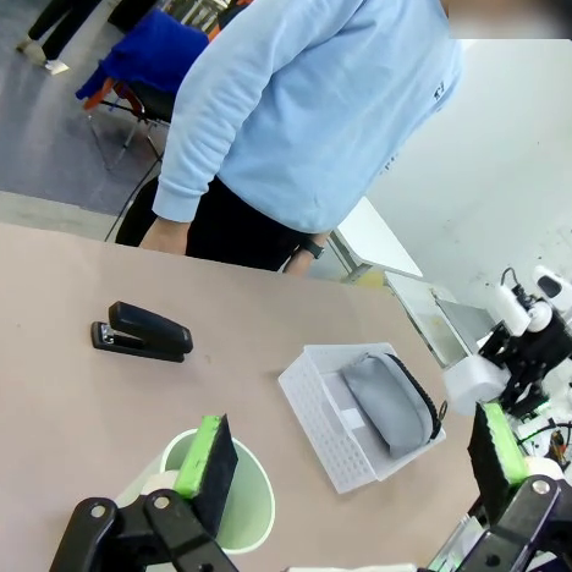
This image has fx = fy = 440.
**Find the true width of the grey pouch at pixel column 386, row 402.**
approximately 10.8 cm

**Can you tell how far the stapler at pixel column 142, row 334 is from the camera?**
approximately 45.5 cm

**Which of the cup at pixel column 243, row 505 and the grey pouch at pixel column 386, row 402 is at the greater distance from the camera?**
the grey pouch

